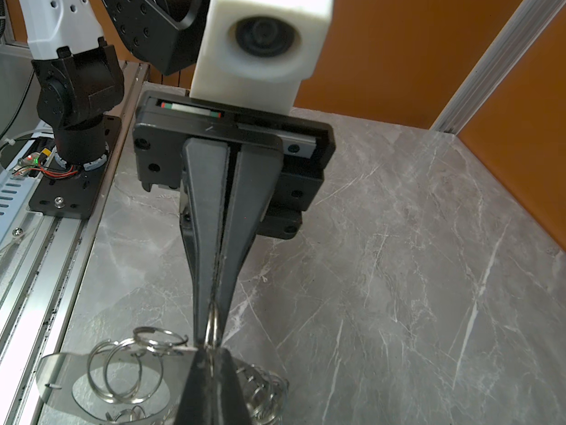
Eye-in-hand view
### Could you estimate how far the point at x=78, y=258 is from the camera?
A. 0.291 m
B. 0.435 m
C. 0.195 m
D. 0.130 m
A

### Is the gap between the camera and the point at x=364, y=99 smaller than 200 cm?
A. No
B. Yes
B

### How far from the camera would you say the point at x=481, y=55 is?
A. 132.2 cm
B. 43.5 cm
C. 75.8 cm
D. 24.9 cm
C

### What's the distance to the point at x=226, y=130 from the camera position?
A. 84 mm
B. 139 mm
B

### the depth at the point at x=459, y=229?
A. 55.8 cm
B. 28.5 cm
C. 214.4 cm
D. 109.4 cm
A

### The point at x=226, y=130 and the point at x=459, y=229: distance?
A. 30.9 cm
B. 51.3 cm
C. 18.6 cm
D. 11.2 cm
B

